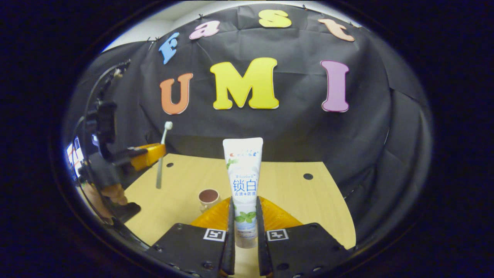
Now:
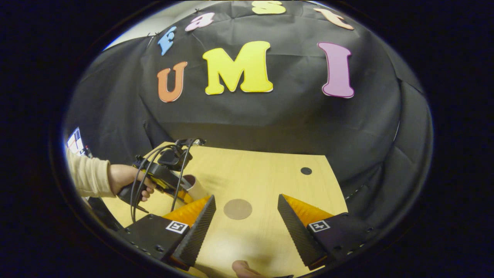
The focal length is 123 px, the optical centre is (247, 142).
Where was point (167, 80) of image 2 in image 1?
[171, 91]
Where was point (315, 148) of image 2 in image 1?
[314, 156]
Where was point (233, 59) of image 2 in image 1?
[241, 75]
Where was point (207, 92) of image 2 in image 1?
[215, 106]
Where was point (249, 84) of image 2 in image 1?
[256, 101]
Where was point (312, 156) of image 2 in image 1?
[311, 163]
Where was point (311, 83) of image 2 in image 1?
[312, 100]
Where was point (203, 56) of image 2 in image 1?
[211, 69]
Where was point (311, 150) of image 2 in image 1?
[310, 157]
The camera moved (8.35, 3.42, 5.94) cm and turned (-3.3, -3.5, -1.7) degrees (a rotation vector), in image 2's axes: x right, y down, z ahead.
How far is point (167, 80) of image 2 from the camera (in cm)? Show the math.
Match in image 1: (171, 91)
Lens distortion: too large to triangulate
Depth ≈ 62.7 cm
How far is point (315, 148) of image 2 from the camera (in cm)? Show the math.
Match in image 1: (314, 156)
Lens distortion: too large to triangulate
Depth ≈ 57.7 cm
